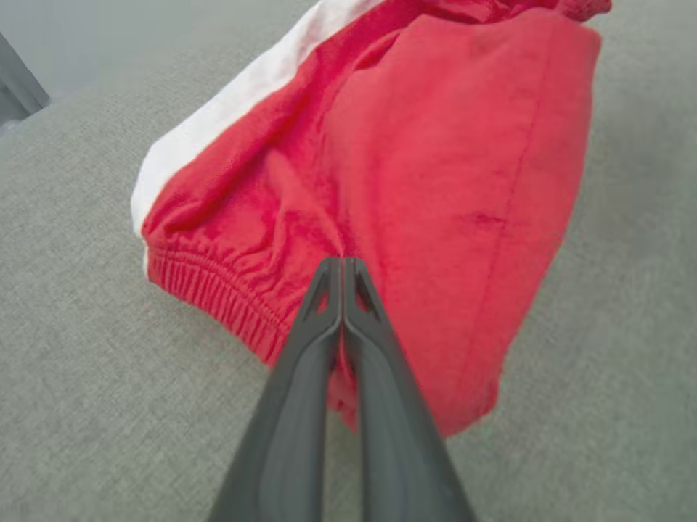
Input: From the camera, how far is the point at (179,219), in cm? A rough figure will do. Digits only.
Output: 12
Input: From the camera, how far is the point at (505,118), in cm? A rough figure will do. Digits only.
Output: 13
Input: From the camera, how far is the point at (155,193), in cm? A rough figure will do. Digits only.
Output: 13
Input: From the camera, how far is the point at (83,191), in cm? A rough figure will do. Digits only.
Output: 19
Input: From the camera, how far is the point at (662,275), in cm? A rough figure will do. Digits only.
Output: 17
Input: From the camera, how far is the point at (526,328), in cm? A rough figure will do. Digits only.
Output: 15
